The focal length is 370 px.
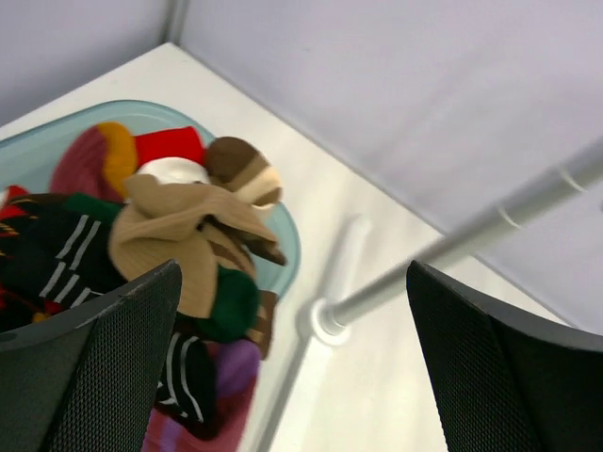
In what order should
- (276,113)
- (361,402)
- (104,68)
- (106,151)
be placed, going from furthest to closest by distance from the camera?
(276,113) → (104,68) → (361,402) → (106,151)

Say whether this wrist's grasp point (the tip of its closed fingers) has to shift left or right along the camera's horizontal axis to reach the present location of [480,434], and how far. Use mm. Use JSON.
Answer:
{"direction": "right", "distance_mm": 48}

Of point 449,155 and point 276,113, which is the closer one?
point 449,155

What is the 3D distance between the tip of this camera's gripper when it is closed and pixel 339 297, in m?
0.300

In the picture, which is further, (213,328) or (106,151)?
(106,151)

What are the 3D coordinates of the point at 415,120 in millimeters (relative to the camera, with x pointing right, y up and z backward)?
(175, 166, -568)

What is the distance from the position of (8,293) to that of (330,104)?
19.85 inches

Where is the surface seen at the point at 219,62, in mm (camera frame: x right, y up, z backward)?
(-139, 275, -612)

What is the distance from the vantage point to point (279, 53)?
1.870ft

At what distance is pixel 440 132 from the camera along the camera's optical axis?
568 millimetres

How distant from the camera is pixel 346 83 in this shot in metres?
0.566

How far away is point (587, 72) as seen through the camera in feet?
1.501

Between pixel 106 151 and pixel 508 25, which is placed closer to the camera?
pixel 106 151

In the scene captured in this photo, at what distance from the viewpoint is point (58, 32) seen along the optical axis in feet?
1.363

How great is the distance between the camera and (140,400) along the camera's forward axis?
0.362 feet

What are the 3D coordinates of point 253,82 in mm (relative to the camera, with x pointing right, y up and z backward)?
(-81, 244, -617)

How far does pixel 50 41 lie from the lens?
41.3cm

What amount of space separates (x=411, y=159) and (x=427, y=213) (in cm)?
11.1

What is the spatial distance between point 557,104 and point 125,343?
0.586 m

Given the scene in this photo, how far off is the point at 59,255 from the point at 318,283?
11.78 inches

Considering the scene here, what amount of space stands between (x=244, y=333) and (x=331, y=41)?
44.2 cm

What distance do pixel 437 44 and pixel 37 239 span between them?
505 millimetres

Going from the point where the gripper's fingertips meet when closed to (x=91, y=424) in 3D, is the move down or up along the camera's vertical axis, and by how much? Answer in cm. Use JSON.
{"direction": "down", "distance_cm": 2.7}

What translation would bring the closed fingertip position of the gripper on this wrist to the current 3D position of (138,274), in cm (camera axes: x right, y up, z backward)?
(-10.3, -1.2, -8.9)

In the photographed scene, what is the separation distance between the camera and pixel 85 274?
227 millimetres

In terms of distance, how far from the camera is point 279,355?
392 millimetres

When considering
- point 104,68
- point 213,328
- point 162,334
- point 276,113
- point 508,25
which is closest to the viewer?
point 162,334
